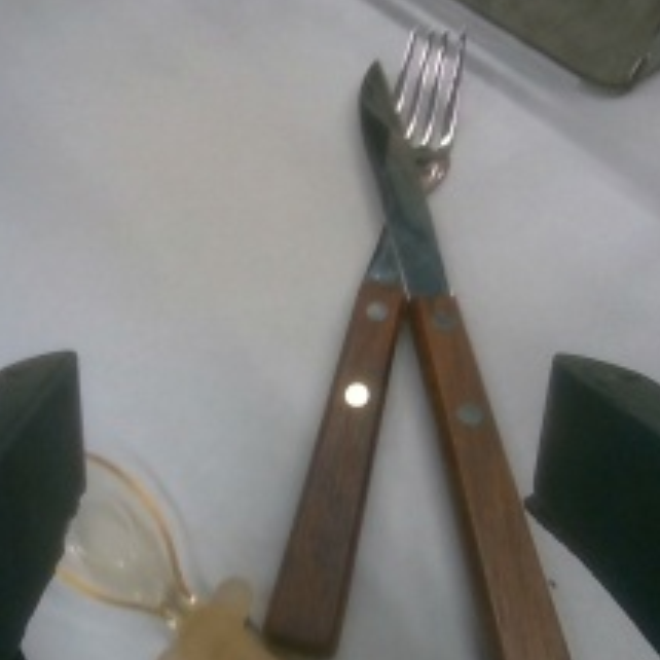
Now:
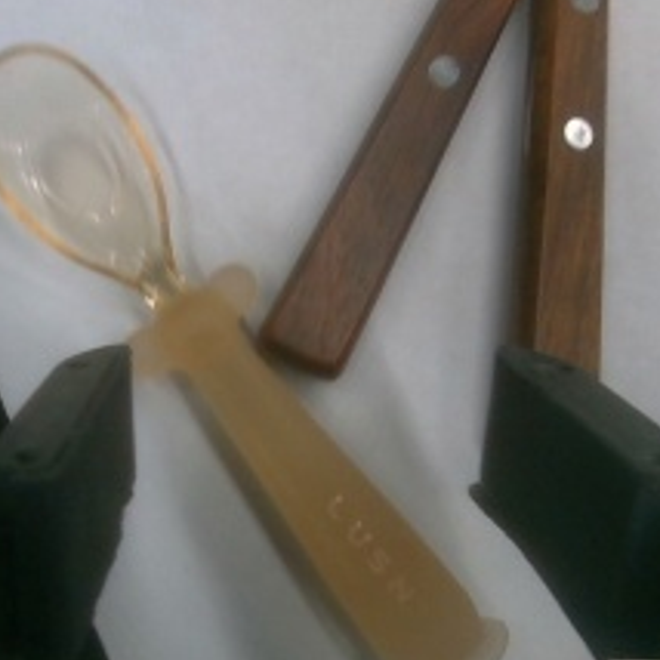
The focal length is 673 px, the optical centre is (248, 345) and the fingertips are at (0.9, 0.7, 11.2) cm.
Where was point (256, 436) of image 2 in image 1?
out of view
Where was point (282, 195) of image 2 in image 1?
[260, 513]
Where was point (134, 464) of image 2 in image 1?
out of view
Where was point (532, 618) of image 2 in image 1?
out of view
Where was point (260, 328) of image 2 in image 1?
[263, 625]
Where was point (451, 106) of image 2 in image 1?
[369, 418]
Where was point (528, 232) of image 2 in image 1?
[458, 498]
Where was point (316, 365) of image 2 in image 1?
[314, 648]
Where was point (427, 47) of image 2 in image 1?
[340, 381]
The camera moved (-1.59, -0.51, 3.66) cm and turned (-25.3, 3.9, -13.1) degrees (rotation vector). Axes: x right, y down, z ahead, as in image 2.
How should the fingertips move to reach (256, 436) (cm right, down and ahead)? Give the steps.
In image 1: out of view, so can't triangulate
Depth by eye ≈ 12.0 cm
Right of the camera = (x - centre x) · depth / focal length = (256 - 248) · 12.0 / 673 = 0.1 cm
Down from the camera = (y - centre y) · depth / focal length = (436 - 345) · 12.0 / 673 = 1.6 cm
Offset = (right, down, depth) - fingertips = (0.1, 1.6, 12.0) - (0.9, 0.7, 11.2) = (-0.8, 0.9, 0.8) cm
Between the fingers? maybe
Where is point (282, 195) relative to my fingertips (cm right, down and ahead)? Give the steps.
In image 1: (260, 513)
Lens distortion: small
Without the rotation = (260, 513) rotated by (25.3, -3.9, 13.1) degrees = (210, 206)
Parallax in x = 210 - 282 = -72 px
Pixels from centre = 210 - 248 = -38 px
Depth = (focal length · move right - pixels from centre · move ahead) / parallax = (673 · (-1.59) - (-38) · 3.66) / (-72) = (-1070.07 - (-139.08)) / (-72) = -930.99 / (-72) = 12.9 cm
Right of the camera = (x - centre x) · depth / focal length = (282 - 248) · 12.9 / 673 = 0.7 cm
Down from the camera = (y - centre y) · depth / focal length = (195 - 345) · 12.9 / 673 = -2.9 cm
Offset = (right, down, depth) - fingertips = (0.7, -2.9, 12.9) - (0.9, 0.7, 11.2) = (-0.2, -3.6, 1.7) cm
Between the fingers? no
